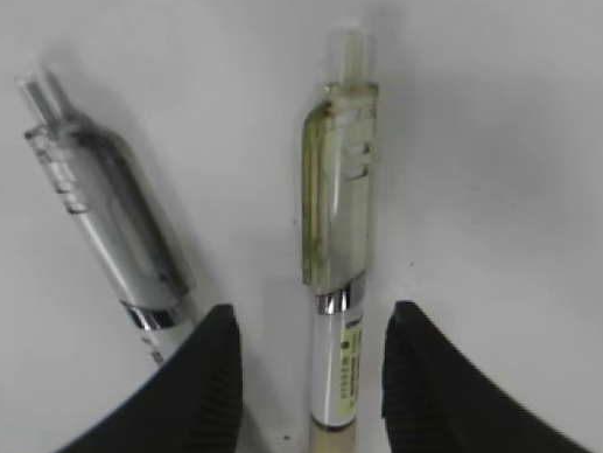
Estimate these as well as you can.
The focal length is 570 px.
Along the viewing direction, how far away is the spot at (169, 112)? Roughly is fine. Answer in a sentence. The depth is 126 mm.
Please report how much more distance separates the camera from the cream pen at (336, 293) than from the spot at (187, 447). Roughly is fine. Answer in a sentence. The cream pen at (336, 293) is farther by 55 mm.
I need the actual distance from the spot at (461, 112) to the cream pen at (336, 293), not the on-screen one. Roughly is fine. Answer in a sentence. My estimate is 49 mm.
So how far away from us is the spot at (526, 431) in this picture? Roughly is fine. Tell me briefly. Somewhere near 74 mm.
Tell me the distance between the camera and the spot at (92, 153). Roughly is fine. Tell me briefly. About 124 mm.
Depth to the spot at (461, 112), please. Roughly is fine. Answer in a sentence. I'd say 124 mm.
